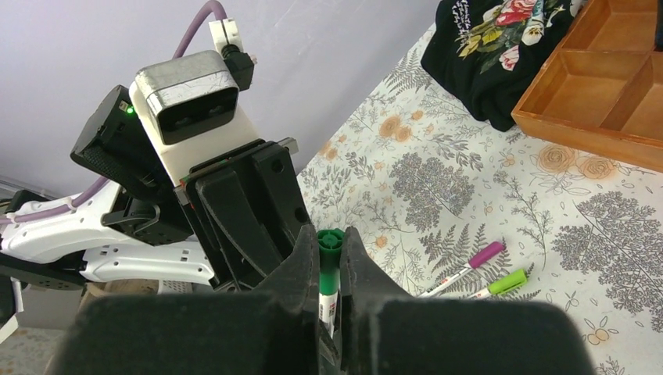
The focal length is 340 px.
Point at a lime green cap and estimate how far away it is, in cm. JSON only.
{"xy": [512, 281], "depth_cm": 35.2}
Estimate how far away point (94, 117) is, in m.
0.232
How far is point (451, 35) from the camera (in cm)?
52.8
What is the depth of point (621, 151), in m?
0.321
